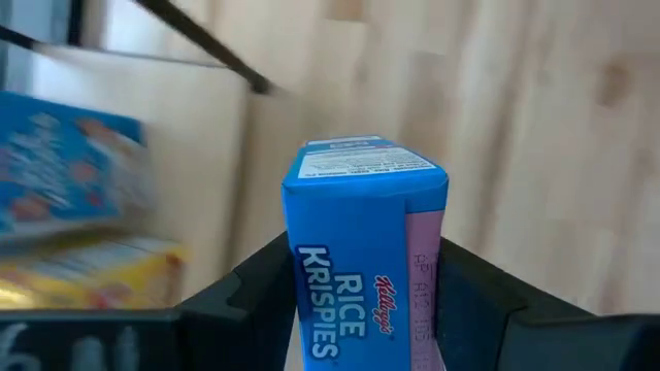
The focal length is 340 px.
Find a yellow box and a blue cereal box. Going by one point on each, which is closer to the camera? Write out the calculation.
Yellow box: at (106, 272), depth ≈ 19.2 cm
Blue cereal box: at (365, 190), depth ≈ 7.7 cm
Comparison: 7.7 < 19.2
Answer: blue cereal box
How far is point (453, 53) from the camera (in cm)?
27.0
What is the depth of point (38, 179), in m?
0.183
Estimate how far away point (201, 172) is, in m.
0.264
